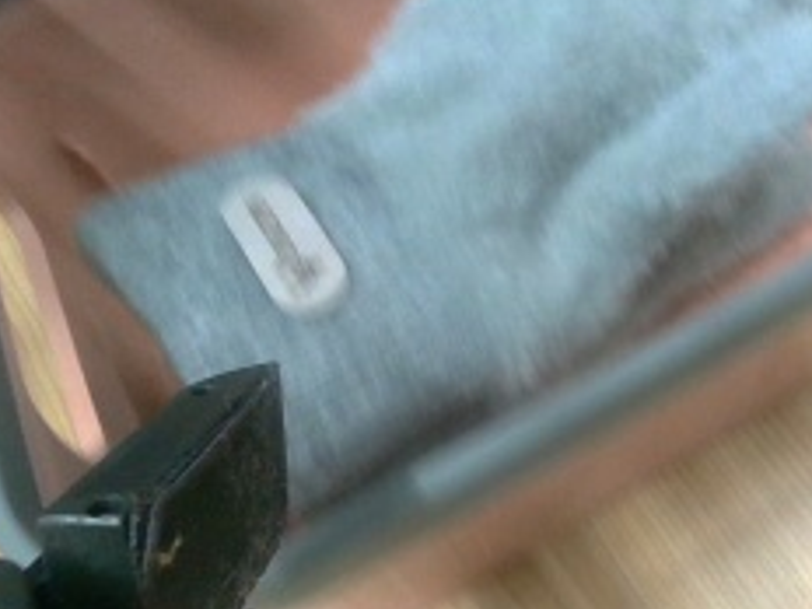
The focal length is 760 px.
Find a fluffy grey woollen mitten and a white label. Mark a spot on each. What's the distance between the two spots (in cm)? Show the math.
Fluffy grey woollen mitten: pixel (418, 250), depth ≈ 16.0 cm
White label: pixel (288, 246), depth ≈ 15.8 cm
Offset in the image plane ≈ 2.7 cm
Depth offset = 16.0 − 15.8 = 0.2 cm
Distance = √(offset in the image plane² + depth offset²) = √(2.7² + 0.2²) = 2.7 cm
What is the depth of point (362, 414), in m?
0.15
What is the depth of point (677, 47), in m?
0.18
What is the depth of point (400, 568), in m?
0.15
